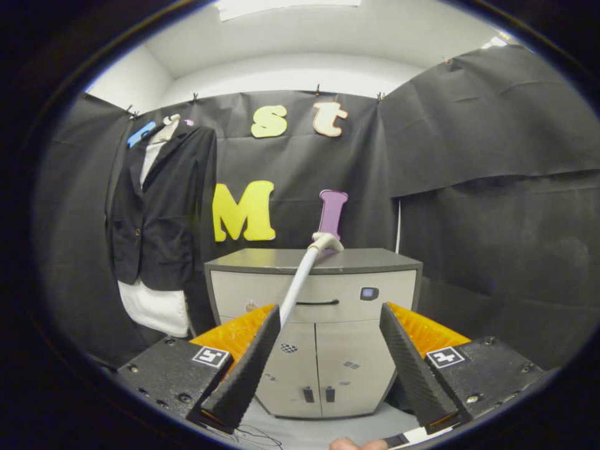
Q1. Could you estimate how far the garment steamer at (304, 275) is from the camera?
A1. approximately 15.6 in

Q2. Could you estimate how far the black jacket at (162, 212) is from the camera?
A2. approximately 19.8 in

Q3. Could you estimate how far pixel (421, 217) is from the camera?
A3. approximately 29.9 in

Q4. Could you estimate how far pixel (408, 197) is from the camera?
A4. approximately 33.6 in

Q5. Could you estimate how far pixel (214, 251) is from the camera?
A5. approximately 22.6 in

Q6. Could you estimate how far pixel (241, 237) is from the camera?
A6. approximately 37.1 in

